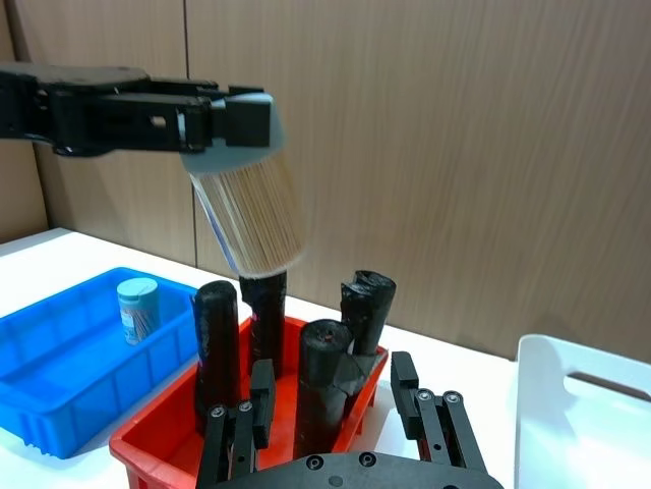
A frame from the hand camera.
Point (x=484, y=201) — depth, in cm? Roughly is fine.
Approx. 52 centimetres.
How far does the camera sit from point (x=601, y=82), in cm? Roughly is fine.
Approx. 43 centimetres.
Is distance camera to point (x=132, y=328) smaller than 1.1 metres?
Yes.
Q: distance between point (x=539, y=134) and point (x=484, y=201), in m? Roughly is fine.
Approx. 0.10 metres.
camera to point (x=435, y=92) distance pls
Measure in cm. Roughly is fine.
Approx. 50 centimetres.
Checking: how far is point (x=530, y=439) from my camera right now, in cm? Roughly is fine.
Approx. 44 centimetres.
